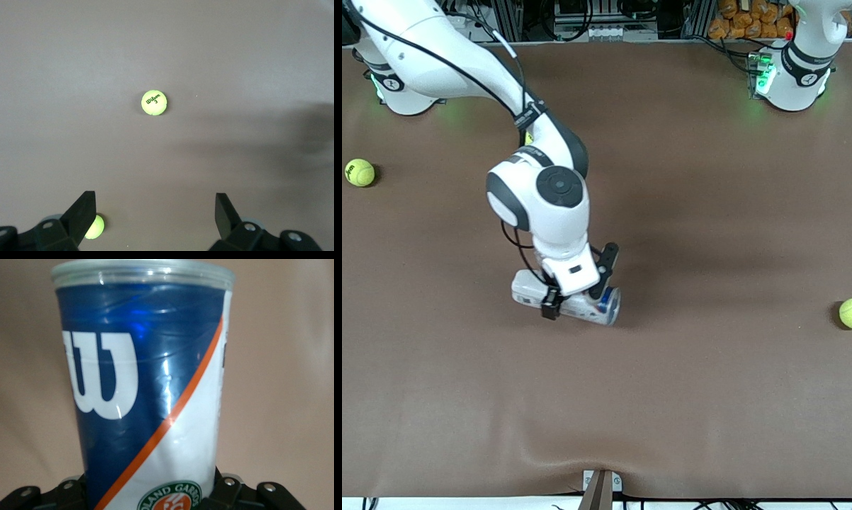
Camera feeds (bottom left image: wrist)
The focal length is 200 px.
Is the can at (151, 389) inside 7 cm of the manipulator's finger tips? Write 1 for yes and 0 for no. 0
